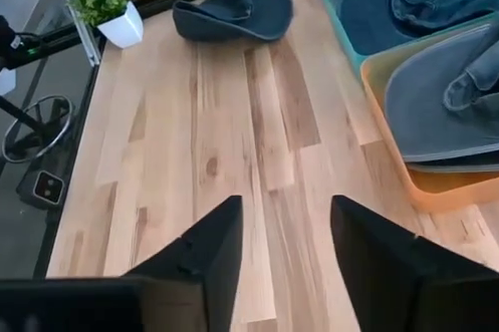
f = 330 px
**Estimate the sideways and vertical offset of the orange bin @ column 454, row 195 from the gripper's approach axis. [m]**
0.171m right and 0.089m down

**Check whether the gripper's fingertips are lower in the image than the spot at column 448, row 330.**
no

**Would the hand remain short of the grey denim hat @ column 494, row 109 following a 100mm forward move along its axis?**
yes

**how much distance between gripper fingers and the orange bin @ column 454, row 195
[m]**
0.260m

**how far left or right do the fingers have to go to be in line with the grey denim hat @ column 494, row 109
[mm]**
217mm right

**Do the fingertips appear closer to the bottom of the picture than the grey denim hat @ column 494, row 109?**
yes

